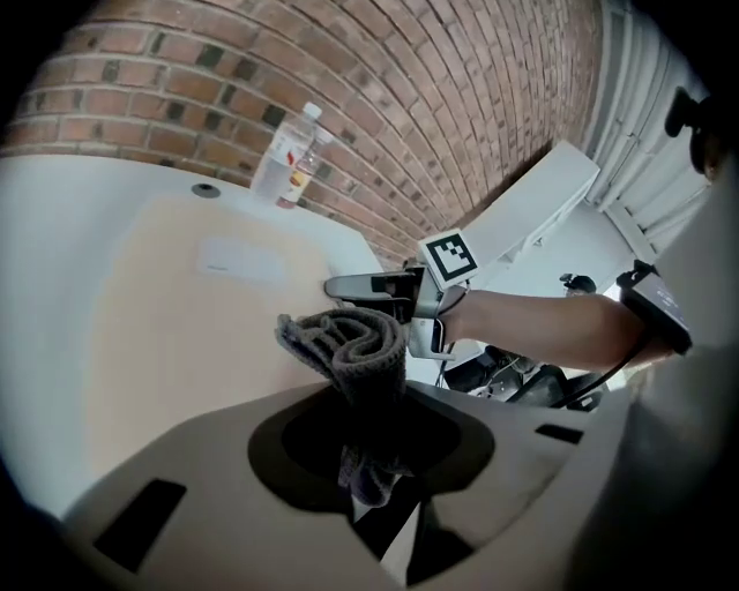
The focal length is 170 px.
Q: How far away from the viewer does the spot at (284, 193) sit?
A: 34.6 cm.
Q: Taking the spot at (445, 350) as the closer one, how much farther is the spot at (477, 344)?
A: 58.6 cm.
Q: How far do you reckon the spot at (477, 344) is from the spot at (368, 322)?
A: 93.8 cm.
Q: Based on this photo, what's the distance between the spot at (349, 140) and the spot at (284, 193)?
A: 21.4 cm.
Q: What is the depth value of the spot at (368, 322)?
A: 9.4 cm.
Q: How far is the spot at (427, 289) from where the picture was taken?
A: 18.5 cm.
